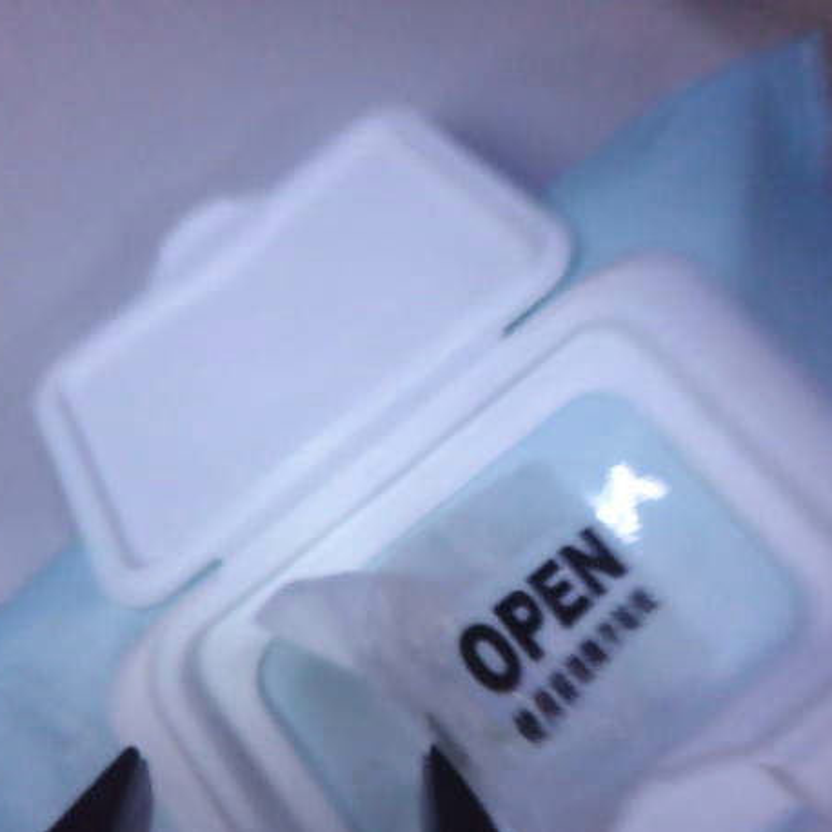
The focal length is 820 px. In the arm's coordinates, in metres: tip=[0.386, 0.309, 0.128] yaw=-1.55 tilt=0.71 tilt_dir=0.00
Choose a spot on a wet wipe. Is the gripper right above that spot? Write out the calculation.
Wet wipe: at (371, 627)
Where the gripper would land: (305, 703)
Error right in the picture ≈ 0.011 m
Error up in the picture ≈ 0.012 m
Picture right, in the arm's axes = (cos(yaw), sin(yaw)) = (cos(-1.55), sin(-1.55)) = (0.021, -1.000)
Picture up, in the arm's axes = (-sin(yaw), cos(yaw)) = (1.000, 0.021)
Move = error right × picture right + error up × picture up = 0.011 × (0.021, -1.000) + 0.012 × (1.000, 0.021) = (0.012, -0.011) m
New position = tip + move = (0.386, 0.309) + (0.012, -0.011) = (0.398, 0.298) m
Length of the move = √(0.012² + (-0.011)²) = 0.016 m
Lined up (within 0.02 m)? 0.016 < 0.02, so yes
